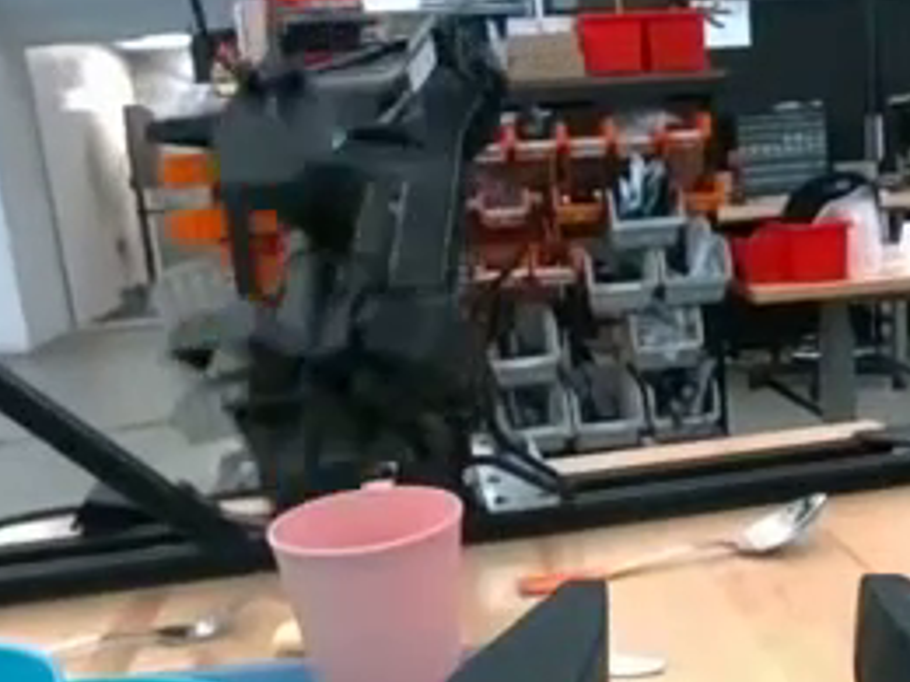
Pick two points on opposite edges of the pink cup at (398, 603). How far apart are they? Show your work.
True span ≈ 6.7 cm
Opposite edges: (303, 634), (459, 585)
Apparent span = √((459 − 303)² + (634 − 585)²) = 164 px
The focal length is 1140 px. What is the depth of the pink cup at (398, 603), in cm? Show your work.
Distance = focal length × true span / apparent span = 1140 × 6.7 / 164 = 46.6 cm
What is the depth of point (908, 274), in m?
2.400
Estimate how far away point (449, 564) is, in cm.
47.7
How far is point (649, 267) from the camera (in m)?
2.277
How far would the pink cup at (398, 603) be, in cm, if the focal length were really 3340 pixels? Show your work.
Distance = focal length × true span / apparent span = 3340 × 6.7 / 164 = 136.5 cm
